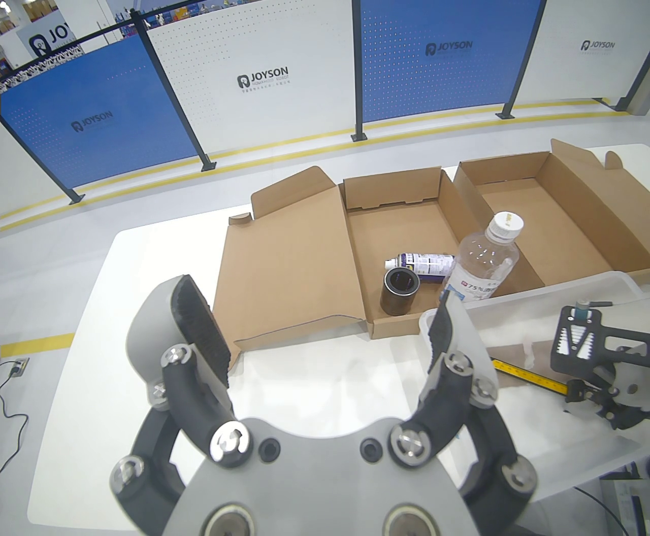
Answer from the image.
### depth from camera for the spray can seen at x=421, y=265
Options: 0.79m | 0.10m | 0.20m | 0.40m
0.40m

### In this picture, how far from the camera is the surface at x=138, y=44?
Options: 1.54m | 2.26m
1.54m

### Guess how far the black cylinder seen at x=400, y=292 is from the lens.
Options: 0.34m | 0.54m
0.34m

